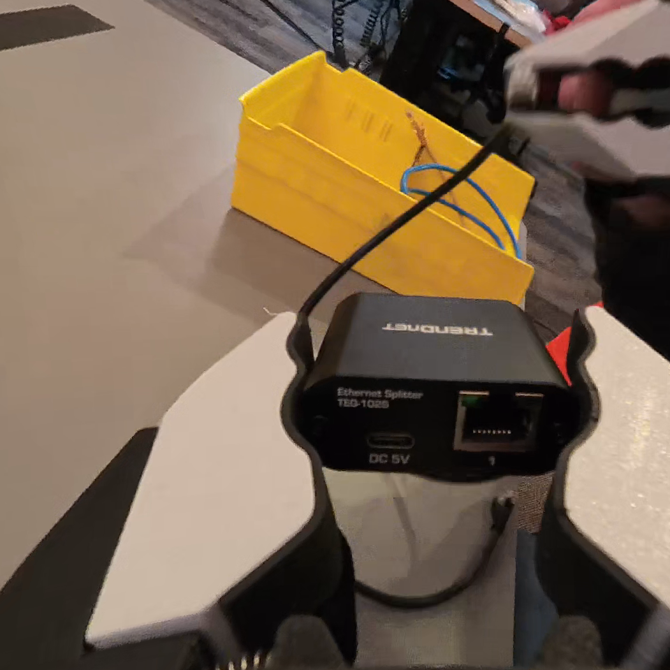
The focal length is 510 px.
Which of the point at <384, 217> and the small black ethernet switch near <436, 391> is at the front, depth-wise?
The small black ethernet switch near <436, 391>
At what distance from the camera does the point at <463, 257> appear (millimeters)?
Roughly 453 mm
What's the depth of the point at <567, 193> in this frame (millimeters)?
Roughly 3183 mm
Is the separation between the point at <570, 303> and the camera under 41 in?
No
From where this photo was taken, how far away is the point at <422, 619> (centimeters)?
Roughly 29.7 cm
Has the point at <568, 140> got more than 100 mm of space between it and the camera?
Yes
